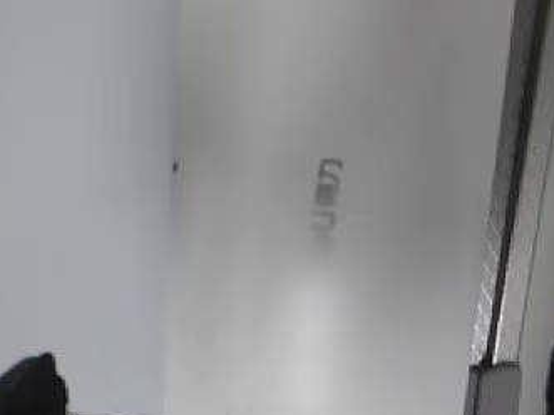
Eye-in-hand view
Query: Tell me how far into the scene the eraser at (330, 181) sits, measured from the camera.
Result: 0.165 meters
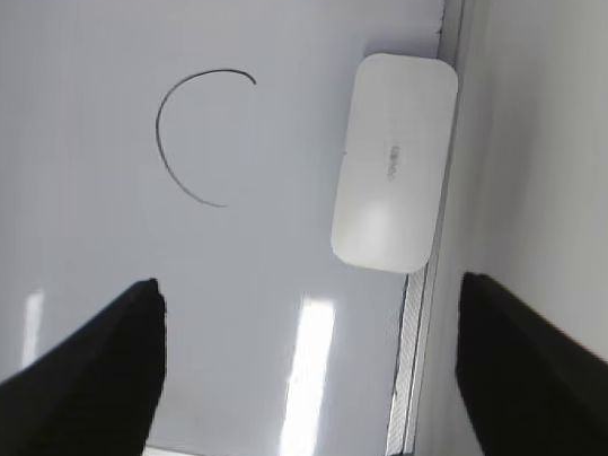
Query: Tell me how far into the scene the eraser at (393, 164) sits, measured from the camera.
Result: 0.338 meters
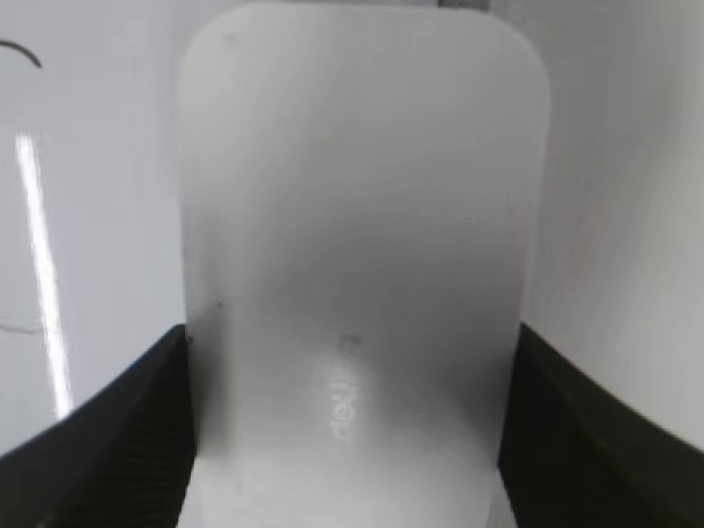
Query: Tell me how far into the scene the eraser at (360, 192) sits, measured from the camera.
Result: 0.093 meters
